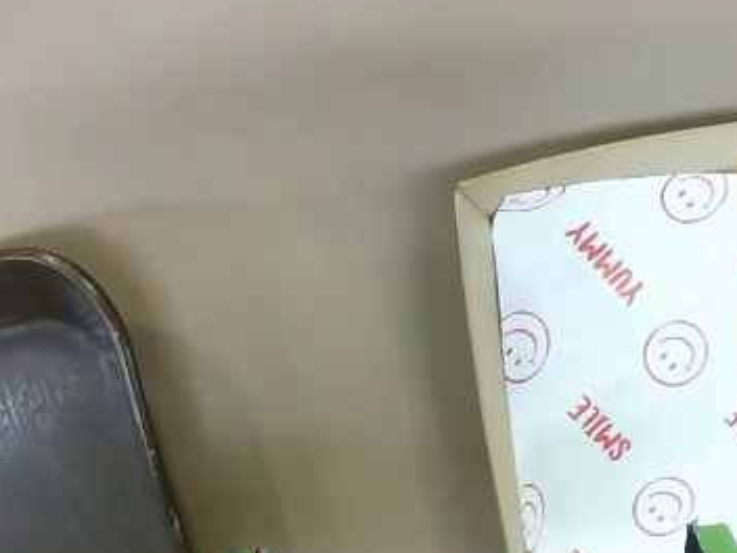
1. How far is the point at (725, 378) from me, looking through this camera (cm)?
18.6 cm
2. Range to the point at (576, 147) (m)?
0.186 m
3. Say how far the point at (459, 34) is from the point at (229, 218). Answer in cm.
7.6 cm
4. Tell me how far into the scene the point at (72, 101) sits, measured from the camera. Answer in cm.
19.8 cm
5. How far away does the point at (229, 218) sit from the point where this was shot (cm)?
19.6 cm
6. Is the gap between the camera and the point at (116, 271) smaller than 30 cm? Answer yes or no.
yes
